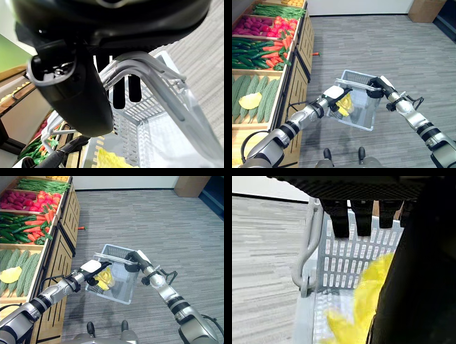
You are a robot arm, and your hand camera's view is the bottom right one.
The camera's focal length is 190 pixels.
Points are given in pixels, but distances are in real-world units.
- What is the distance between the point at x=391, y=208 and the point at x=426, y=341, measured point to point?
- Around 0.069 m
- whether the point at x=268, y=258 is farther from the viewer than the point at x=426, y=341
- Yes
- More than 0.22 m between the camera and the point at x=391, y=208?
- No
